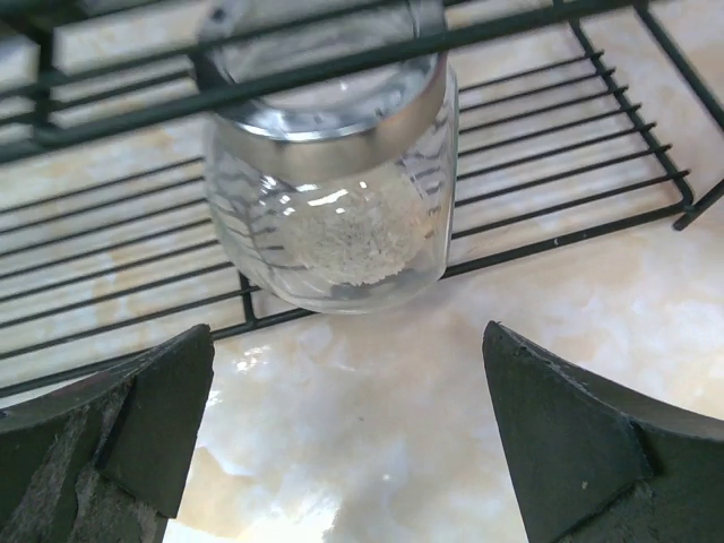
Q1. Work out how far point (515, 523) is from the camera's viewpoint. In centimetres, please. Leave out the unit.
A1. 17.4

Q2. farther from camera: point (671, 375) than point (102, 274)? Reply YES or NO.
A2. NO

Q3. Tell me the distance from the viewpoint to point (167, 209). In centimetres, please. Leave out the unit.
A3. 24.0

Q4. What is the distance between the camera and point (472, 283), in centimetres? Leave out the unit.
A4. 21.3

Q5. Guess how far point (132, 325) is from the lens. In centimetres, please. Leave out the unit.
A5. 21.9

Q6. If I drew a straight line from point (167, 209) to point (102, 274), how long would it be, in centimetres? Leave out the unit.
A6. 4.7

